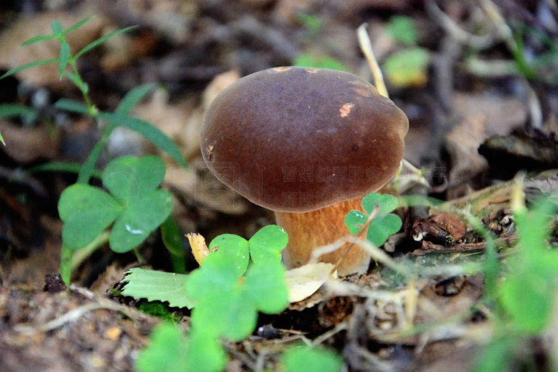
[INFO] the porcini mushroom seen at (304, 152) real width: 4 centimetres.
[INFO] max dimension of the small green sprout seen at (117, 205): 3 centimetres.
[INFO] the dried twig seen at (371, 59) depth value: 16 centimetres.
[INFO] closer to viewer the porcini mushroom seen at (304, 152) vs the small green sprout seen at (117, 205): The porcini mushroom.
